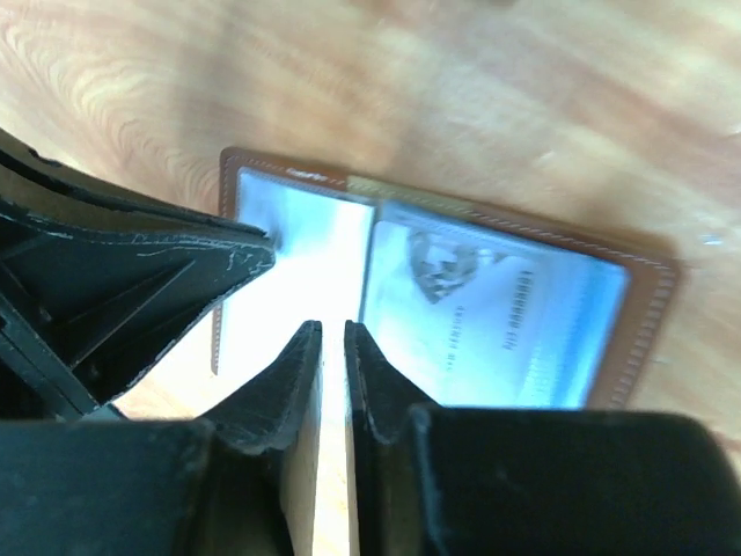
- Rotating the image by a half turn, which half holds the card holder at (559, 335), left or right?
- Left.
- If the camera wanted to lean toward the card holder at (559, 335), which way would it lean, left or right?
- Right.
